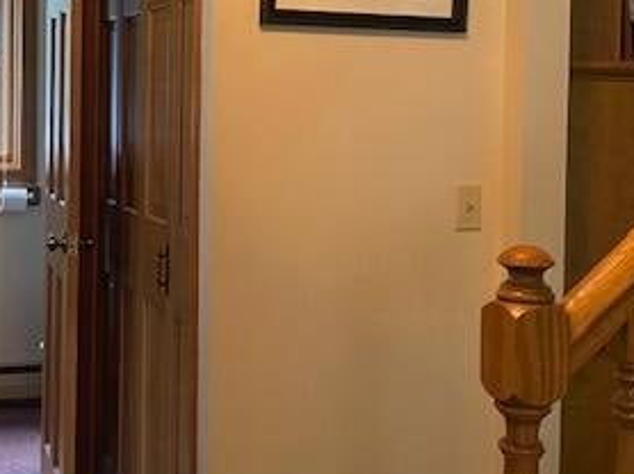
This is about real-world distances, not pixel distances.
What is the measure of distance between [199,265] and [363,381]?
1.58ft

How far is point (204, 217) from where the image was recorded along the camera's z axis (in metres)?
2.54

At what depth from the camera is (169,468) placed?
3020 millimetres

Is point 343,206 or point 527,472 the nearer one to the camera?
point 527,472

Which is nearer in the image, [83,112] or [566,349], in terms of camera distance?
[566,349]

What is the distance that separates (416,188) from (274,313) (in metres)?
0.46

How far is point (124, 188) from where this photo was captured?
3.37 metres

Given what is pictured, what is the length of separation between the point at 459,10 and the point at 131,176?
3.77 feet

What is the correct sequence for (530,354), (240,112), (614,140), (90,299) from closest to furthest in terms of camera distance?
1. (530,354)
2. (240,112)
3. (614,140)
4. (90,299)

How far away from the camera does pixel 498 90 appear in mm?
2759

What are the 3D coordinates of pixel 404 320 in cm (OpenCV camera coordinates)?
(21, 20, 273)

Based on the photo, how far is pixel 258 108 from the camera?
98.9 inches

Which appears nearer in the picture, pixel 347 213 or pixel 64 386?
pixel 347 213

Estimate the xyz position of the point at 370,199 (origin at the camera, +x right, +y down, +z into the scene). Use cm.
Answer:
(12, -9, 265)

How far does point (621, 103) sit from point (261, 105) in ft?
3.36

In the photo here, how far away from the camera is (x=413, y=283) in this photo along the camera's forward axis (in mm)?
2725

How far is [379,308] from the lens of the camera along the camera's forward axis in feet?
8.85

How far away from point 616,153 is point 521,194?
0.41 meters

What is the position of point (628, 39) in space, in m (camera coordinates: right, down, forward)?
(0.83, -0.54, 3.08)

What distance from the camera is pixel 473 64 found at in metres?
2.73

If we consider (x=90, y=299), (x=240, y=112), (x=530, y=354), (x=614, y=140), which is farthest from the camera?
(x=90, y=299)

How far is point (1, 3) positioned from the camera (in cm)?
513

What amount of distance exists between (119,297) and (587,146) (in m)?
1.49
